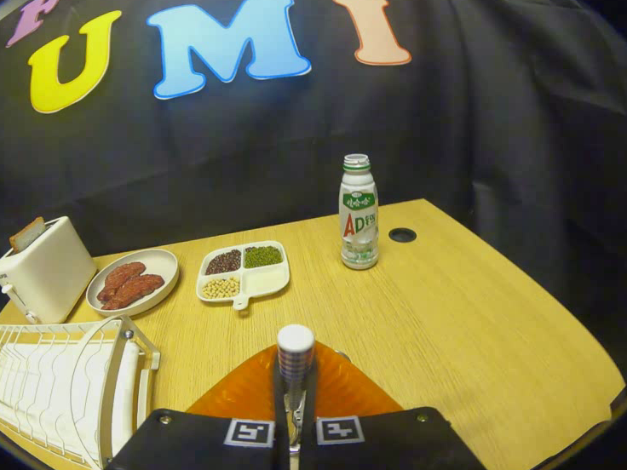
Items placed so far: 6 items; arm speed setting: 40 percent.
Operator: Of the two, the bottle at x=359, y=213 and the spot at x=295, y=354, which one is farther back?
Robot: The bottle, it's more distant.
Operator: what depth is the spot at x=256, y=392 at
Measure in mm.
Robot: The spot at x=256, y=392 sits about 90 millimeters away.
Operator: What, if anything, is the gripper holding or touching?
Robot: It seems to be holding a slim upright object with a white top and a striped body.
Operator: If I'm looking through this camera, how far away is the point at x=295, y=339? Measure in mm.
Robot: Roughly 99 millimeters from the viewpoint.
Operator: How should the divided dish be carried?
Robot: Keep it level so nothing spills.
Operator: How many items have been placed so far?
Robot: 6 items
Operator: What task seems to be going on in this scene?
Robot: The robot seems to be moving or arranging items on a table set with food.
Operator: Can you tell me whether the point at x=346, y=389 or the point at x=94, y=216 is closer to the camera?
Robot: That's the point at x=346, y=389.
